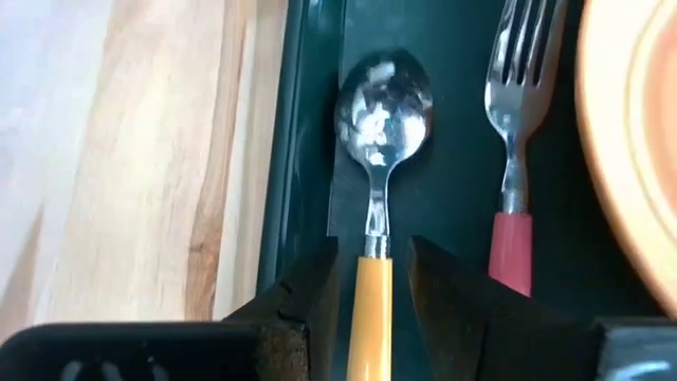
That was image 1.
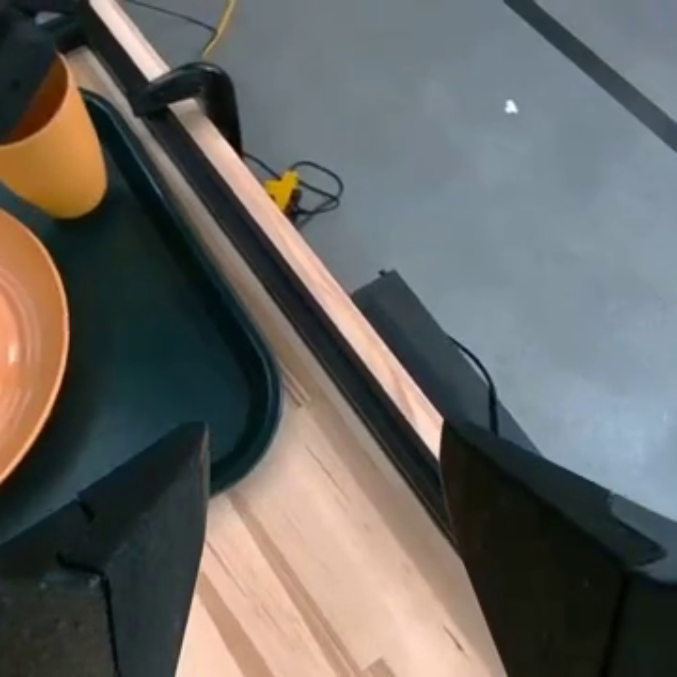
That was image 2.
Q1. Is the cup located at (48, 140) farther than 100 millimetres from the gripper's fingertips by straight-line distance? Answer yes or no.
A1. Yes.

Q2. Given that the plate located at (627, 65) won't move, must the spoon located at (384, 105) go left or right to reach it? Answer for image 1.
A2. Right.

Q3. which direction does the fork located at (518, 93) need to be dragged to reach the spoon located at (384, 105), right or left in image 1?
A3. Left.

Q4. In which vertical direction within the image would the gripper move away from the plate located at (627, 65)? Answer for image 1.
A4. Down.

